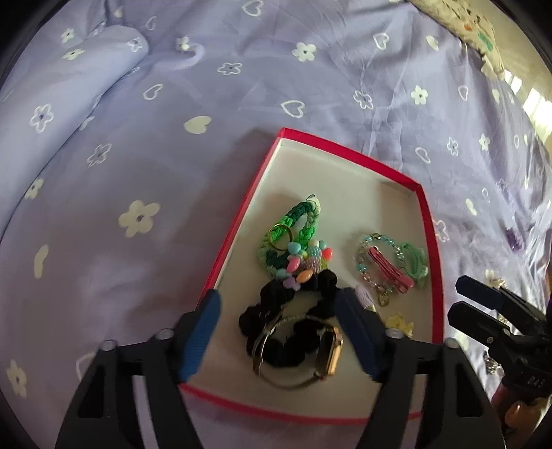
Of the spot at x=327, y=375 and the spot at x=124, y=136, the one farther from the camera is the spot at x=124, y=136.
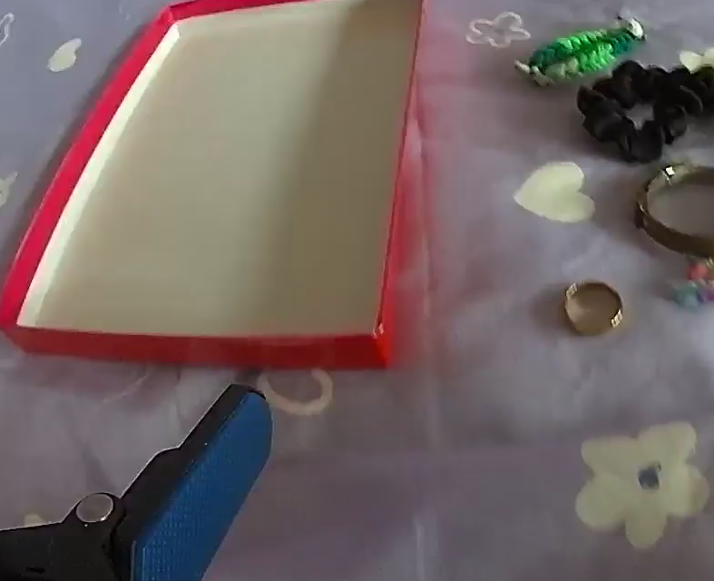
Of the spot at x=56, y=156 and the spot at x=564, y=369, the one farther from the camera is the spot at x=56, y=156.
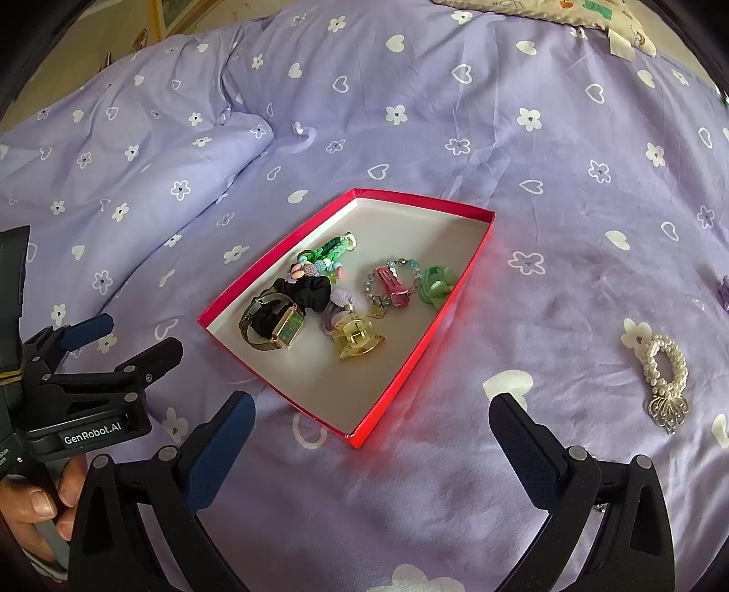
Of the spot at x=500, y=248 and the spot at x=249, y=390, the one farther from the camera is the spot at x=500, y=248.
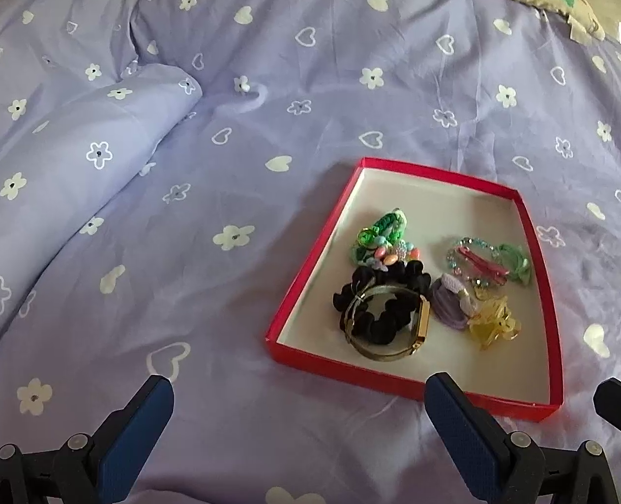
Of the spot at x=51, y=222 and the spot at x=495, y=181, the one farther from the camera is the spot at x=495, y=181.
